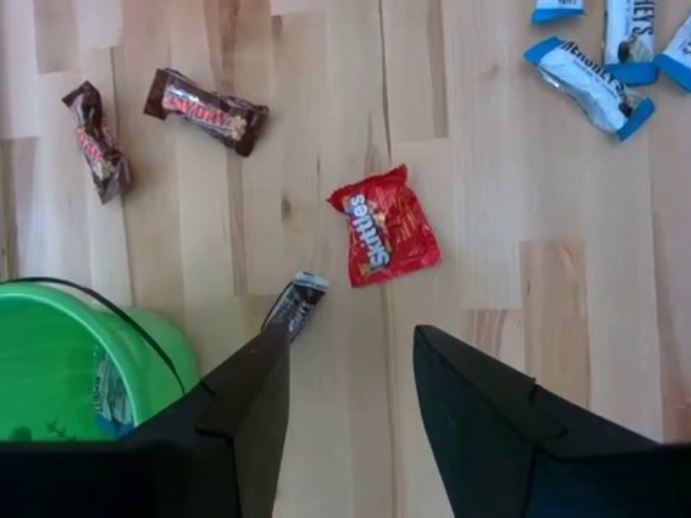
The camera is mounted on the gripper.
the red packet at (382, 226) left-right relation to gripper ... right
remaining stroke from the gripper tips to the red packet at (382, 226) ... 231 mm
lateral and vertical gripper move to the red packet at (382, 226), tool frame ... right 41 mm / down 35 mm
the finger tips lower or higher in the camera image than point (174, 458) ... higher
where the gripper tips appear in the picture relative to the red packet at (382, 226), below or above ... below
